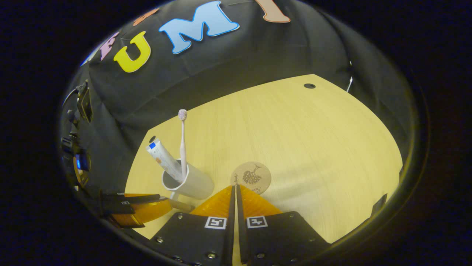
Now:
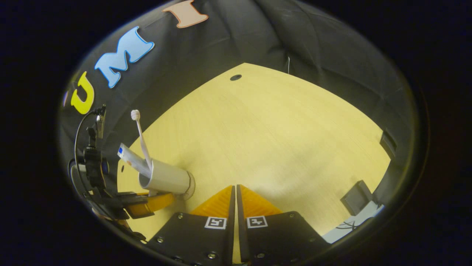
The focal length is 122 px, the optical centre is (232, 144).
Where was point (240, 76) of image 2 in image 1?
[314, 86]
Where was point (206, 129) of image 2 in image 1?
[283, 124]
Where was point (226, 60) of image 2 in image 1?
[301, 66]
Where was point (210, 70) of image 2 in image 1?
[284, 70]
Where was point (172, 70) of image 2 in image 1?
[249, 57]
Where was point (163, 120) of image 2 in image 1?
[224, 103]
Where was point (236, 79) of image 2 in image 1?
[309, 87]
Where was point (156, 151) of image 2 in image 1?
[211, 130]
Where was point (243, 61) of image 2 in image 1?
[313, 72]
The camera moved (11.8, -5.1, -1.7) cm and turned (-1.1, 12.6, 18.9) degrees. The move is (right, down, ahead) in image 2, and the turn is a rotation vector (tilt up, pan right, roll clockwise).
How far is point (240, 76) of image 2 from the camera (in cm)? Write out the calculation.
Match in image 1: (314, 86)
Lens distortion: too large to triangulate
Estimated depth: about 46.6 cm
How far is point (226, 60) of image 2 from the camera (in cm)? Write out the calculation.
Match in image 1: (301, 66)
Lens distortion: too large to triangulate
Estimated depth: about 49.8 cm
